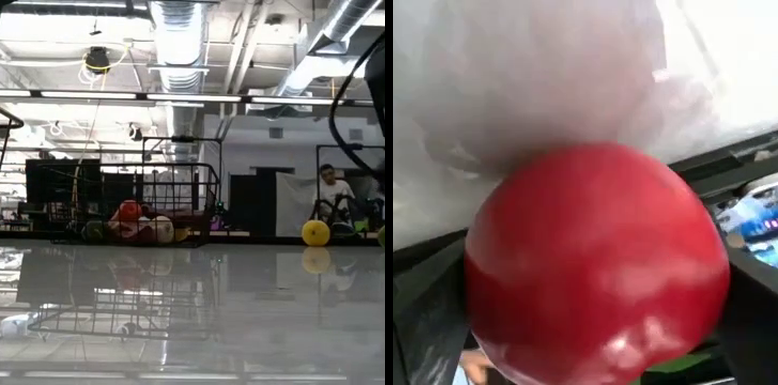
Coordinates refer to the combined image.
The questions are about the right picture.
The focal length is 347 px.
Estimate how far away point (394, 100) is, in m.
0.082
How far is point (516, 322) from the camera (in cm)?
7.4
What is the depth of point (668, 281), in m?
0.070
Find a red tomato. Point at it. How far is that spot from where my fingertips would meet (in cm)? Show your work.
Where the fingertips would meet: at (584, 253), depth ≈ 10.9 cm
Red tomato: at (597, 266), depth ≈ 6.9 cm
Forward = object depth − fingertip depth = 6.9 − 10.9 = -4.0 cm
Right of the fingertips ≈ -0.1 cm
Down from the fingertips ≈ -0.4 cm
Distance = √(forward² + right² + down²) = √((-4.0)² + (-0.1)² + (-0.4)²) = 4.0 cm
